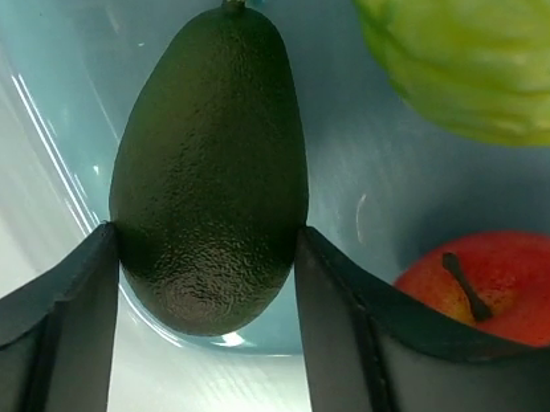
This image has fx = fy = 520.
Operator: If the red apple gets towed away from the middle of the image, which side goes last, left or right? Format: JSON
Robot: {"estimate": "left"}
Operator: A puck slides from the red apple horizontally toward the left border of the image. Will it go over the image's central vertical line? Format: JSON
Robot: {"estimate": "yes"}
